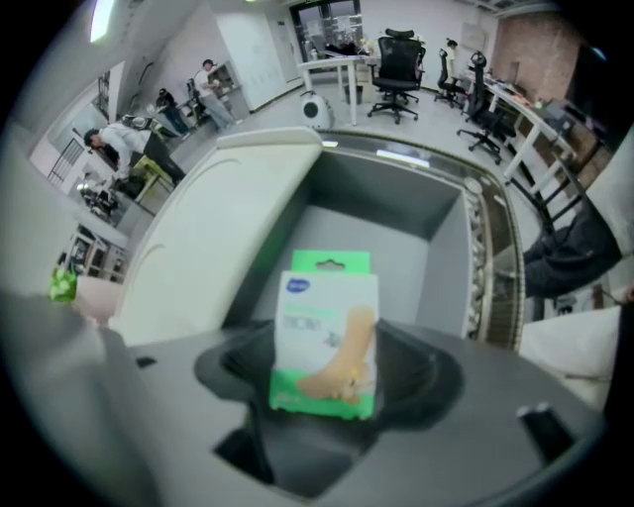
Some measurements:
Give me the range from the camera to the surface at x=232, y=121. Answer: approximately 236 cm
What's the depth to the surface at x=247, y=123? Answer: approximately 232 cm
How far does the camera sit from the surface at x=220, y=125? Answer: approximately 230 cm
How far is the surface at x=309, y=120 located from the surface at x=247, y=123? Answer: approximately 195 cm
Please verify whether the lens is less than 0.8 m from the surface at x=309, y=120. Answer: no
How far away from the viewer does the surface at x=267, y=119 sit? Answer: approximately 215 cm
